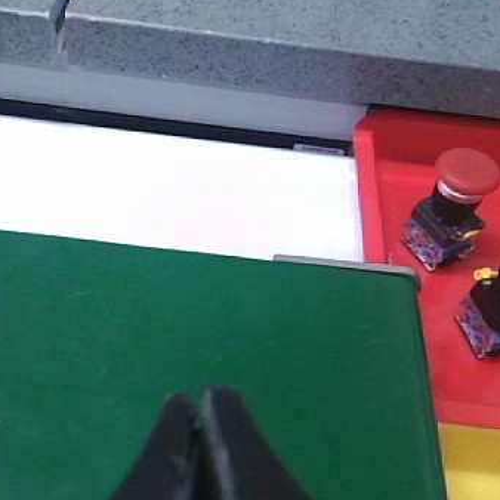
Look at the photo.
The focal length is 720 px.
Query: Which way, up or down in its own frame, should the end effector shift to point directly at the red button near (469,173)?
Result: down
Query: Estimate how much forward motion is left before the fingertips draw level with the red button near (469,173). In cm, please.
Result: 31.8
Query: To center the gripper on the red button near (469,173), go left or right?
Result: right
